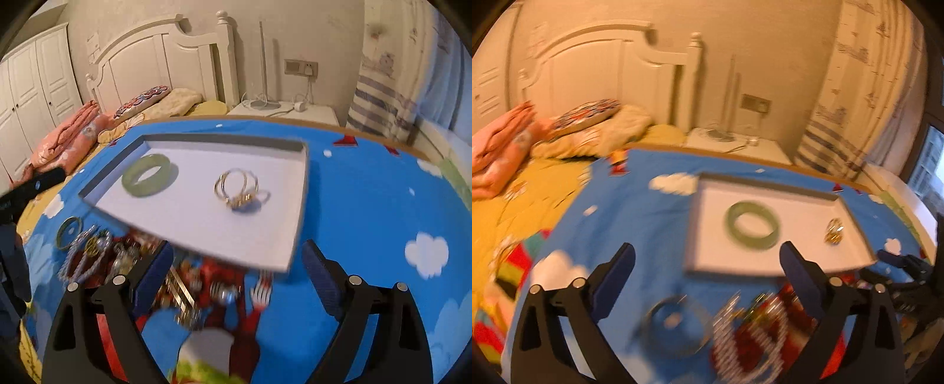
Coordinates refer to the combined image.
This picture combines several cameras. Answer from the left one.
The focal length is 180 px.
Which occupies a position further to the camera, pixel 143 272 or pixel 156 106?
pixel 156 106

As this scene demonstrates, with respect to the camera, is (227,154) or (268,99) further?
(268,99)

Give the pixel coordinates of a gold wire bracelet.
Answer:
[241,189]

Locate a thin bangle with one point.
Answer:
(70, 233)

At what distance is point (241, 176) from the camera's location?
0.734ft

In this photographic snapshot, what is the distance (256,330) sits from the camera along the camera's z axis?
0.107 meters

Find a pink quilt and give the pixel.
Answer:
[68,133]

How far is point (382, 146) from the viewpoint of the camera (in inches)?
9.87

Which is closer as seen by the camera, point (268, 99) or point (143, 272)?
point (143, 272)

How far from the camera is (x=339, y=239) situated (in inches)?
5.89

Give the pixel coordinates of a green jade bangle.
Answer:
(147, 174)

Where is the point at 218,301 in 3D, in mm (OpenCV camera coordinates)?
(-15, 83, 125)

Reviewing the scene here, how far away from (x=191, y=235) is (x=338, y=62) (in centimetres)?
100.6

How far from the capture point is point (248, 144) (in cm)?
24.6

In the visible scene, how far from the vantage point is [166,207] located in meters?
0.200

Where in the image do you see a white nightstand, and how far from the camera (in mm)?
(284, 106), 805 mm

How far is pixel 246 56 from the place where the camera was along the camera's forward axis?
30.45 inches

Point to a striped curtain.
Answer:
(380, 101)

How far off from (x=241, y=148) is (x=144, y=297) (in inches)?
8.84

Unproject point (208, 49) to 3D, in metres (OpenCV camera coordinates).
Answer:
(-0.157, -0.796, 0.748)

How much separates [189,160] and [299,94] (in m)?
0.857

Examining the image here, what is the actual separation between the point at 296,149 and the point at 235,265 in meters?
0.168

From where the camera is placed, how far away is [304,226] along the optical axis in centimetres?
16.6
